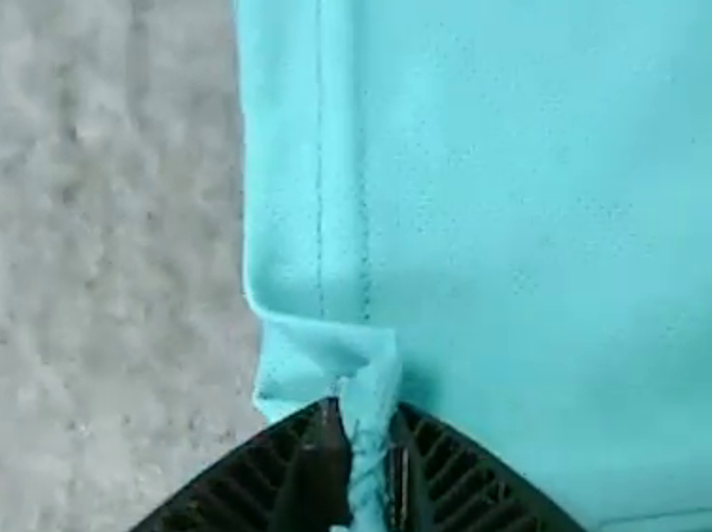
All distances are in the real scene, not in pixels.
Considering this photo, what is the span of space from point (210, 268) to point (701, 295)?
8.0cm

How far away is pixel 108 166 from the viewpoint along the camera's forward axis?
14.7 centimetres

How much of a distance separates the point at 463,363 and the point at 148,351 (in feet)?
0.18

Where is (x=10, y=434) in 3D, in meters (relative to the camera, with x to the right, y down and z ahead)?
(-0.061, 0.030, 0.154)

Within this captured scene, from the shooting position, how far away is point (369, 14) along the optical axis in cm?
13.4

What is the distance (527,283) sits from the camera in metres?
0.14

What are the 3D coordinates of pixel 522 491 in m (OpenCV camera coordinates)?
(0.020, 0.027, 0.103)

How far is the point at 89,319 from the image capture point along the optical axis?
150 millimetres

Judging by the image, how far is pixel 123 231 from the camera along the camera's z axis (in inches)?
5.84

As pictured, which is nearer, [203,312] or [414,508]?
[414,508]

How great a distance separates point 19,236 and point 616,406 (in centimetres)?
10.3

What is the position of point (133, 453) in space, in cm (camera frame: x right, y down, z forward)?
(-3.9, 3.3, 15.2)

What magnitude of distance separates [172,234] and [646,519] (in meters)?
0.09

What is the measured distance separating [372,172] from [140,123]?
41 mm

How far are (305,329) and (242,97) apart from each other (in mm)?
39

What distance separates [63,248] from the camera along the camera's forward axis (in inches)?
5.89

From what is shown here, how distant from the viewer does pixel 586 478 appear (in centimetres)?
13.3

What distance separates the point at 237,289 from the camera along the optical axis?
0.15m

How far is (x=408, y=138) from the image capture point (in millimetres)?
135
